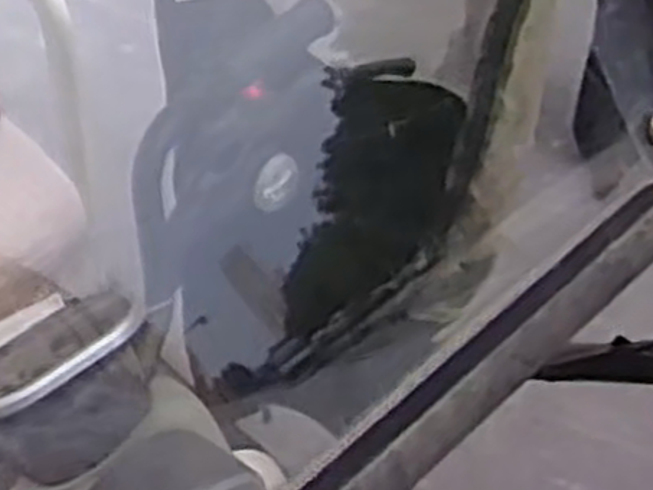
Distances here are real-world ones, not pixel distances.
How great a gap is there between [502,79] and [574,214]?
0.123m

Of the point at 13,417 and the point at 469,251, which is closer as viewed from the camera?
the point at 13,417

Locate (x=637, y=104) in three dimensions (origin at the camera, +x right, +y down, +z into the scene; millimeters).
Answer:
(184, -83, 679)

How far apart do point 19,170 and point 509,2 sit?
70.6 cm

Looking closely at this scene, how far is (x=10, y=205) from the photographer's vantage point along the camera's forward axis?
4.127ft

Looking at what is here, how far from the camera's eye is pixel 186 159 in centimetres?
82.3

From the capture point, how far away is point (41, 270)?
49.71 inches

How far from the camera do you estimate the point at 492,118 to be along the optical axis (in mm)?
825

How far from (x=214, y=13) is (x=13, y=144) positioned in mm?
558

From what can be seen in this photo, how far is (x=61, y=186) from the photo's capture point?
1.279 meters

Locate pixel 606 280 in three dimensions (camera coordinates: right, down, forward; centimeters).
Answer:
(16.1, 2.0, 66.2)

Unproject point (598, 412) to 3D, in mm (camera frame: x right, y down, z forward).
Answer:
(451, 278, 1902)

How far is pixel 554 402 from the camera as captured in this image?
1.917 m

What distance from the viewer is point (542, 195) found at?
2.827 feet

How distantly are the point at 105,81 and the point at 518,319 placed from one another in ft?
6.046

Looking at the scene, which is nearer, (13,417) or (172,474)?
(13,417)

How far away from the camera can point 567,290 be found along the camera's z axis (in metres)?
0.620

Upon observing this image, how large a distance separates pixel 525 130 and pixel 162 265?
0.288m

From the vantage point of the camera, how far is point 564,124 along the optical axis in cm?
82.4

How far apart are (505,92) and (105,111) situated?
1.610 metres
